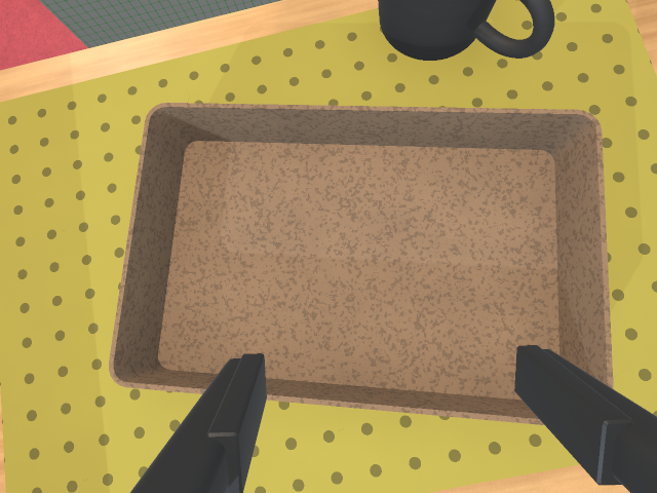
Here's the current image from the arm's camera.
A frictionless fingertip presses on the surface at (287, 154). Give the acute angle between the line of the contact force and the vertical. 0 degrees.
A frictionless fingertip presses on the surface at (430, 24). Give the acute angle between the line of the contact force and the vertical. 88 degrees.
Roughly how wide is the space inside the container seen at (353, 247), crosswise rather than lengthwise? 5.8 inches.
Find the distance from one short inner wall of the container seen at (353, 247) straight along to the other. 9.2 inches.
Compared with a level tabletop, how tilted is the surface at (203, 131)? 90 degrees.
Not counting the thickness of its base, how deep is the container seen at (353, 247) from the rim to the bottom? 1.7 inches.
